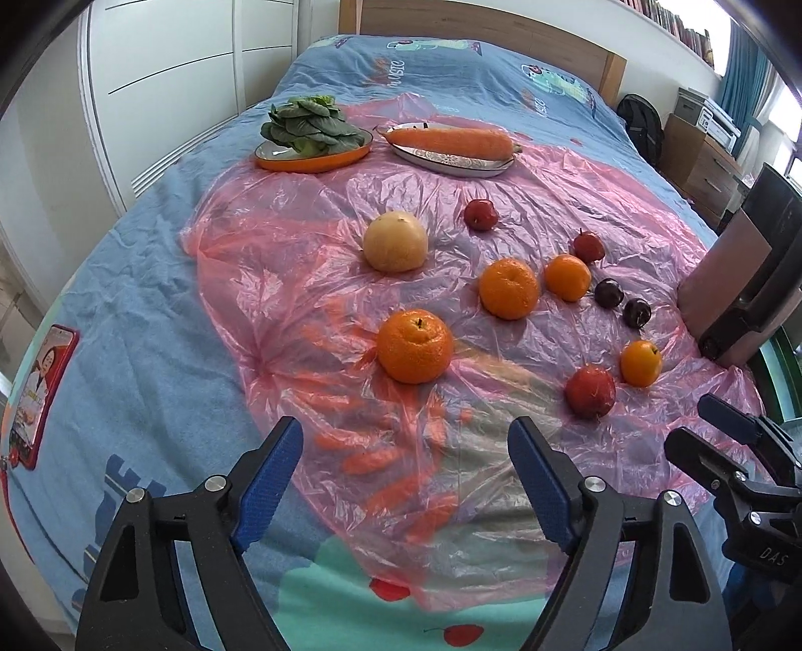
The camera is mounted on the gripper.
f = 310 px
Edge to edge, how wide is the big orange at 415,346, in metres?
The big orange at 415,346: about 0.045 metres.
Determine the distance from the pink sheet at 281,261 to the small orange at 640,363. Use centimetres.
Approximately 28.7 centimetres.
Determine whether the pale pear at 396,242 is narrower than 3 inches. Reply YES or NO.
YES.
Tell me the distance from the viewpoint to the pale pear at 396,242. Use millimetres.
It's 218 millimetres away.
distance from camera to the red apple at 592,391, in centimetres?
16.5 centimetres, roughly.
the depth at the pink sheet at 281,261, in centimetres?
That's 21.6 centimetres.
